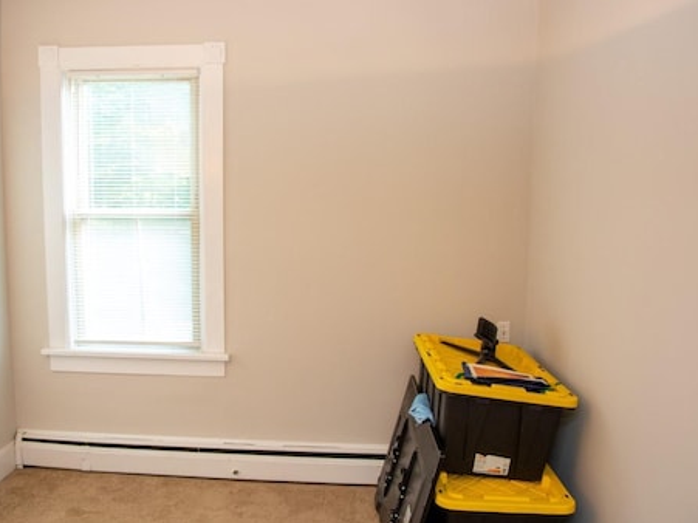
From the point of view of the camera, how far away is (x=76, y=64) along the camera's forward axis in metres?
2.66

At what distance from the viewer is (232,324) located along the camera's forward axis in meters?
2.80

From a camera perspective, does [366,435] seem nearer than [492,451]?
No

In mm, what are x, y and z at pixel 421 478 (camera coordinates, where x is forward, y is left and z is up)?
(1992, -279, -848)

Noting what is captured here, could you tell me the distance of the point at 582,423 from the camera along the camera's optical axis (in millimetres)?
2092

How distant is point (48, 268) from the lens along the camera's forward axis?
9.05 feet

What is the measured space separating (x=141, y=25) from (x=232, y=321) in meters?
1.64

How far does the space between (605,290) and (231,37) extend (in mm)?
2135

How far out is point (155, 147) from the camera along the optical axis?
2751 mm

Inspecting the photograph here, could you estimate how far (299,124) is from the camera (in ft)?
8.90

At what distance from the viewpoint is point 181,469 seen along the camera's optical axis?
2.80 meters

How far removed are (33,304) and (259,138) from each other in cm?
159

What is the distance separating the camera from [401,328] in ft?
9.19

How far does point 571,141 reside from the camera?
2.29 m

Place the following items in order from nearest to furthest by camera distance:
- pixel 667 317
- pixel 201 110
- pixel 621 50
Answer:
pixel 667 317 → pixel 621 50 → pixel 201 110

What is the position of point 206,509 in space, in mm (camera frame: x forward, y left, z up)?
(2499, 721, -1254)

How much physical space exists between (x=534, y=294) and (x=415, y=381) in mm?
750

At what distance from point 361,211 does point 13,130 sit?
1.95 m

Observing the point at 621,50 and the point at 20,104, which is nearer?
the point at 621,50

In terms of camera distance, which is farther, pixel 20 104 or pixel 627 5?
pixel 20 104

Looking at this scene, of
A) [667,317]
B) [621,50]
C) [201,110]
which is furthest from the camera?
[201,110]

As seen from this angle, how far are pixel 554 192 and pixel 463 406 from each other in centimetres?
112

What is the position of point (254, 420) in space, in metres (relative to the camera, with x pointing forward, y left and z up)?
(2.82, 0.53, -0.89)
